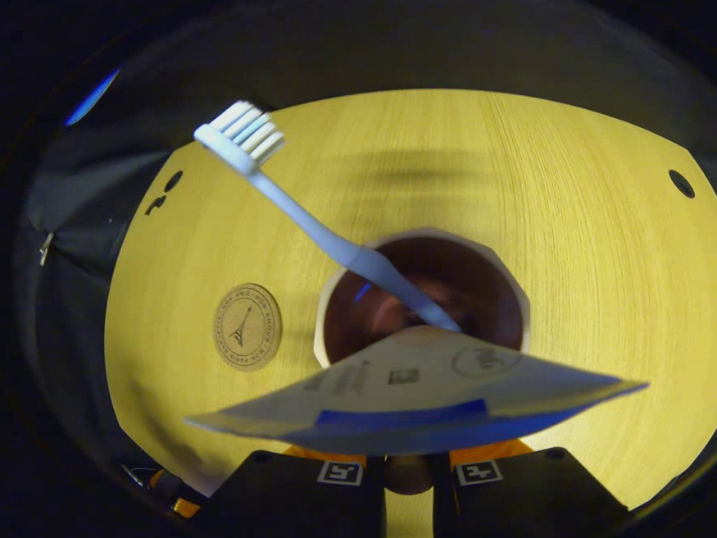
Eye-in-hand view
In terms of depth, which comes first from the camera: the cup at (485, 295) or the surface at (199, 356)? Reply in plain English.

The cup at (485, 295) is closer to the camera.

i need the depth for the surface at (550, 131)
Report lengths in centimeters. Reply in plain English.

Roughly 21.8 centimeters.

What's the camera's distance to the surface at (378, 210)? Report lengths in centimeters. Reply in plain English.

Its depth is about 24.3 centimeters.

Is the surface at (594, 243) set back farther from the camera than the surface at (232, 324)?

no

